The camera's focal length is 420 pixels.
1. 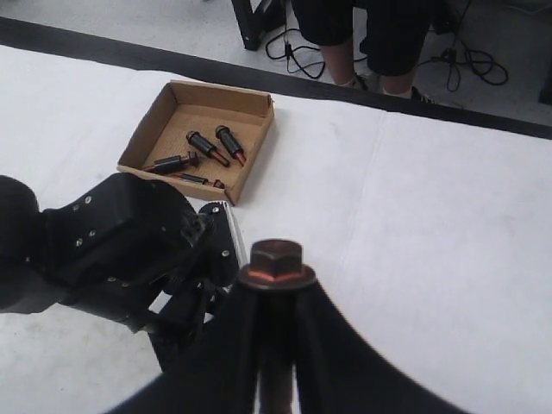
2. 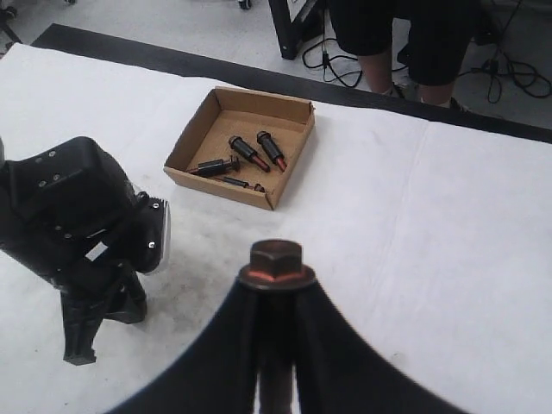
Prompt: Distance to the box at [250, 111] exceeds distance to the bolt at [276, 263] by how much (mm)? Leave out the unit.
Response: 518

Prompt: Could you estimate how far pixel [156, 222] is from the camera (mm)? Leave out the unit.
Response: 385

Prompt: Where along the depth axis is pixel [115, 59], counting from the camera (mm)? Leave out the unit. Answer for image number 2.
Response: 773

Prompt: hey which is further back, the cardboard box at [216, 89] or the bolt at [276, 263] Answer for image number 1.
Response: cardboard box

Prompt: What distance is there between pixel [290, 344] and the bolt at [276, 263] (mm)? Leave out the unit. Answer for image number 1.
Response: 21

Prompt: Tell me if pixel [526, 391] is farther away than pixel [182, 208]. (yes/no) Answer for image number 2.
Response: no

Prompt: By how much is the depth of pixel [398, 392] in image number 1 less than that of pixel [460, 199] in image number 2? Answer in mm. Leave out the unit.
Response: 425

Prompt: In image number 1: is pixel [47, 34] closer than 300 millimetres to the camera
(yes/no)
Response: no

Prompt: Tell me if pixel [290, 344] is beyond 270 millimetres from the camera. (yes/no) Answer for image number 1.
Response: no

